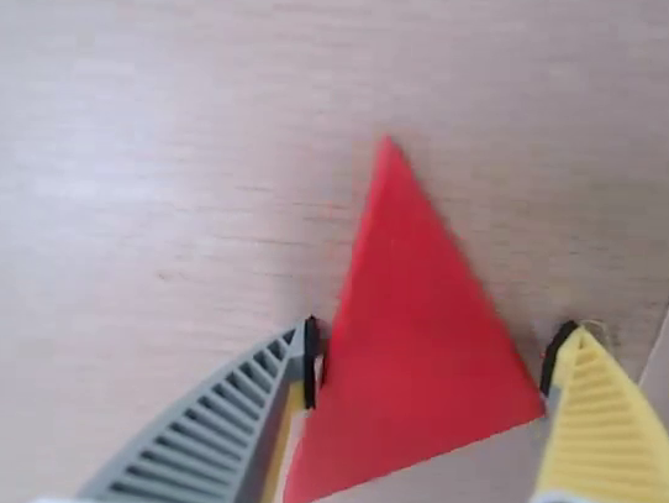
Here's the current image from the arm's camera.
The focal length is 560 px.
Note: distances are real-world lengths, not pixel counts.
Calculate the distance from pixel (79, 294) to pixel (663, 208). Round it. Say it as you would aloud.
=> twelve centimetres
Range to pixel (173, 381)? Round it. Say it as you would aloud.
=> thirteen centimetres
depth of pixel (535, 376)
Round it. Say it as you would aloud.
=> twelve centimetres
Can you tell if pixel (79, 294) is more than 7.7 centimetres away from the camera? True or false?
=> true
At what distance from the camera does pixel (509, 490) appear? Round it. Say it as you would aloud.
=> fifteen centimetres
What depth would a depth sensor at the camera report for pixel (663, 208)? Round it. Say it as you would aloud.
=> ten centimetres
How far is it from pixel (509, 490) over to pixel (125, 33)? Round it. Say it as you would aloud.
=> fourteen centimetres
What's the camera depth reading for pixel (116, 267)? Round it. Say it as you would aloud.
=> twelve centimetres
